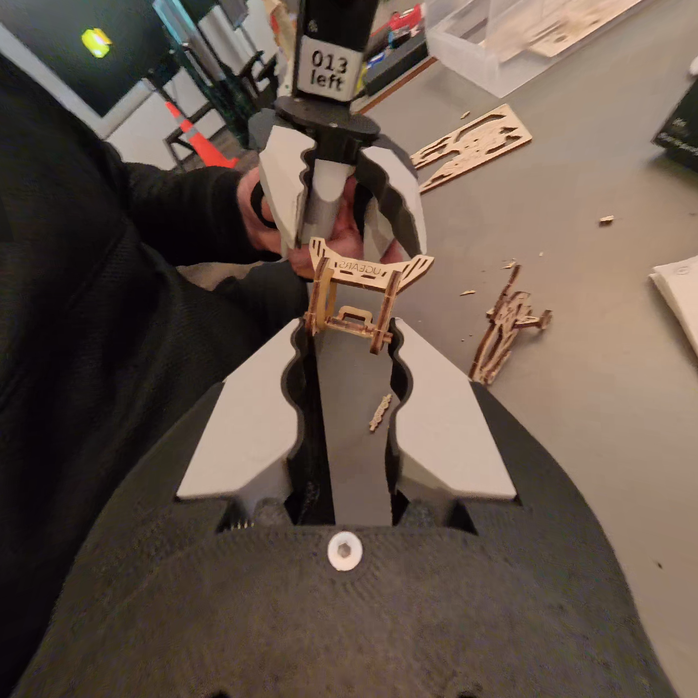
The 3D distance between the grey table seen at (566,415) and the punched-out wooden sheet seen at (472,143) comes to 32.2 centimetres.
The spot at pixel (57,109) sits 22.2 centimetres from the camera.
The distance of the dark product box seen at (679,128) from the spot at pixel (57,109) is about 45.2 centimetres.
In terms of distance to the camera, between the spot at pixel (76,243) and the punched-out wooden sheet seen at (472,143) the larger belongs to the punched-out wooden sheet seen at (472,143).
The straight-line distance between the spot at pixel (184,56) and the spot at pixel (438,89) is 211.8 centimetres.
